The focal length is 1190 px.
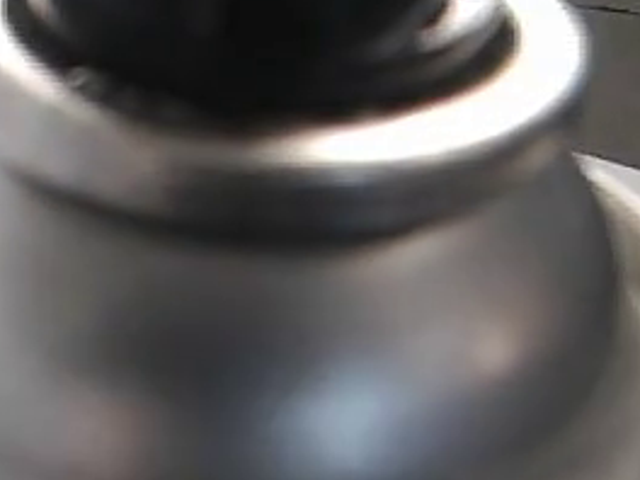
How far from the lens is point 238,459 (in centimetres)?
6.6

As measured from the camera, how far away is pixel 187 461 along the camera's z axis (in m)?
0.066

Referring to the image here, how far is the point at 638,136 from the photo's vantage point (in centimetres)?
244.9

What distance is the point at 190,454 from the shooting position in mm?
66
